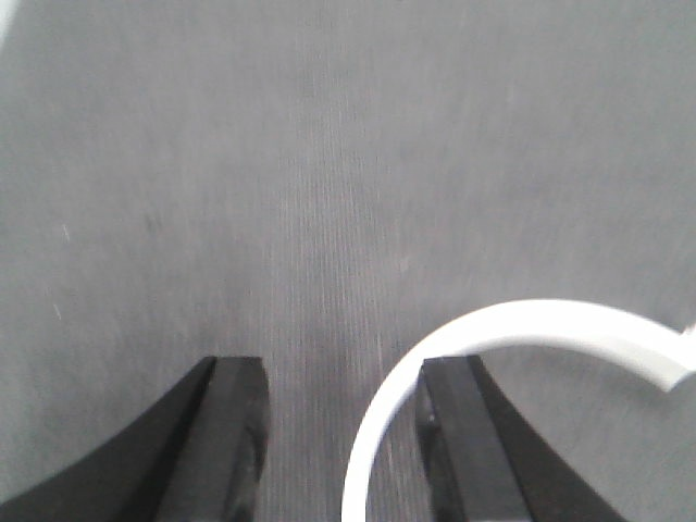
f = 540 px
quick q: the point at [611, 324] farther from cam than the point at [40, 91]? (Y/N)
N

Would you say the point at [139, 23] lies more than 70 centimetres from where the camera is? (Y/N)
N

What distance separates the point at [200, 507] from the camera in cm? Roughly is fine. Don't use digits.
Seven centimetres

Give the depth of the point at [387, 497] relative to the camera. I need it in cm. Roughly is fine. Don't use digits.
Twenty centimetres

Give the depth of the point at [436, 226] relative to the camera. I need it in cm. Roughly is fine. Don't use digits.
Twenty-six centimetres

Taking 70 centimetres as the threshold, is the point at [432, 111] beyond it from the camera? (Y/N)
N

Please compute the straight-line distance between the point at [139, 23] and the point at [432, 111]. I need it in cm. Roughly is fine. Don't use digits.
Twenty centimetres

